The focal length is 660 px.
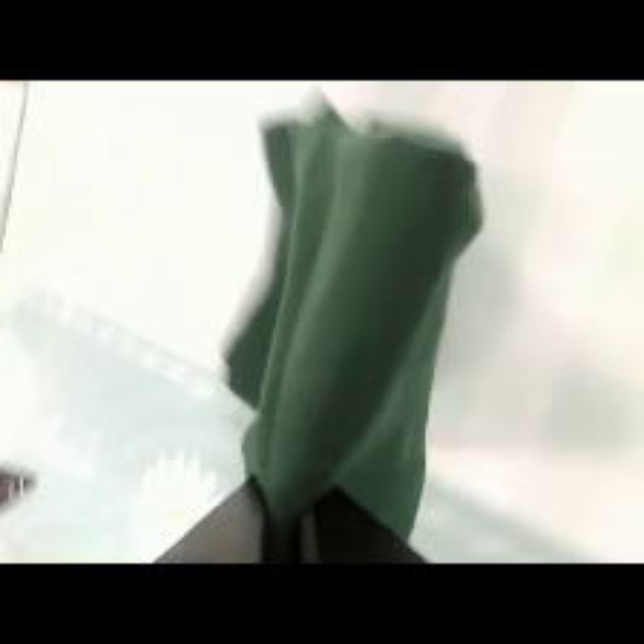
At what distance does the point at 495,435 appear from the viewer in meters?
0.339

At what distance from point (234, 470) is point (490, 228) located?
9.73 inches

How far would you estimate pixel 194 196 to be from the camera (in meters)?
0.496

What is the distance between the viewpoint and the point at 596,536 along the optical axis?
30.7 cm

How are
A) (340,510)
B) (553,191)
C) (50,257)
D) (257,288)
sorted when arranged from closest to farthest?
(340,510) → (553,191) → (257,288) → (50,257)

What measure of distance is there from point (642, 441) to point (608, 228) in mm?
96

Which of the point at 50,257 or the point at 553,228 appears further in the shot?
the point at 50,257

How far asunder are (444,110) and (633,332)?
14.8cm

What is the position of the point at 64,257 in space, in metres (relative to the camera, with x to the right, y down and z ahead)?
(-0.205, -0.096, 0.629)

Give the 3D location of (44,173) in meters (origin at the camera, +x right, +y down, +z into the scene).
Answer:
(-0.230, -0.180, 0.645)

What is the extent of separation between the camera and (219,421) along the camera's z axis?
485 mm

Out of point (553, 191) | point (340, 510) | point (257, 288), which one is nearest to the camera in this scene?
point (340, 510)

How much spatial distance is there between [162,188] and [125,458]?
22.9cm

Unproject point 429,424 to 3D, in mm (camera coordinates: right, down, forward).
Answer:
(83, 37, 364)

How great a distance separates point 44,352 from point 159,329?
0.619ft

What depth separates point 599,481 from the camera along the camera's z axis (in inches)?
12.04

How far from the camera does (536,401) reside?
32.4 centimetres

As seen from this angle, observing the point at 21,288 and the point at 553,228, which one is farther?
the point at 21,288

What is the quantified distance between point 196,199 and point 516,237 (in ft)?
0.829

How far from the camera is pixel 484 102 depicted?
331 mm

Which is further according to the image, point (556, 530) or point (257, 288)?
point (257, 288)

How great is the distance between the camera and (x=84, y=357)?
0.610 m

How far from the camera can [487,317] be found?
339mm
